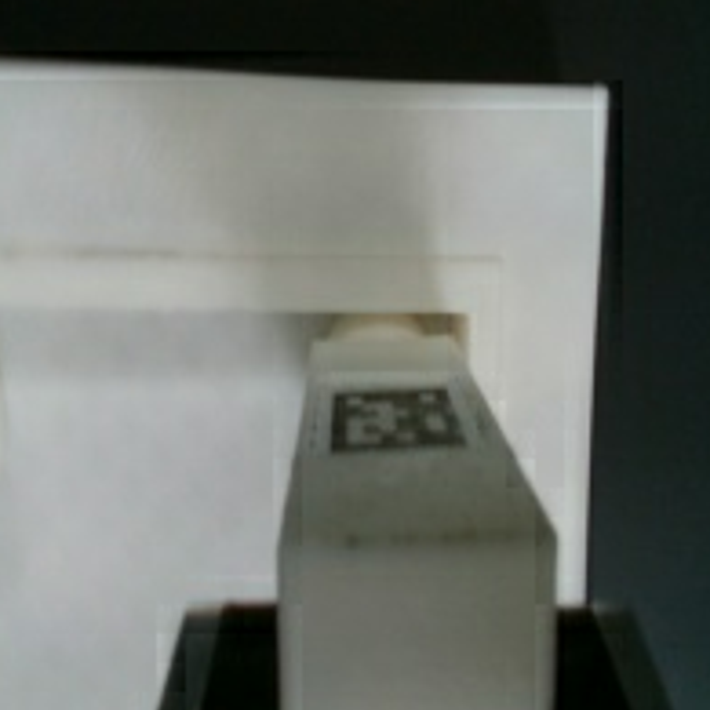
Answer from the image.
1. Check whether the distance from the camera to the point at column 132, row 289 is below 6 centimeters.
No.
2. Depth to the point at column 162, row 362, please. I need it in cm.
15.0 centimeters.
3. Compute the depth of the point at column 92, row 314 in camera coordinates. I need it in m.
0.148 meters.
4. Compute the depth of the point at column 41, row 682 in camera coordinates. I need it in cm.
16.4 centimeters.
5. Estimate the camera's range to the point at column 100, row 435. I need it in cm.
15.3 centimeters.
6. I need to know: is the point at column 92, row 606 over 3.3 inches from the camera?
Yes.
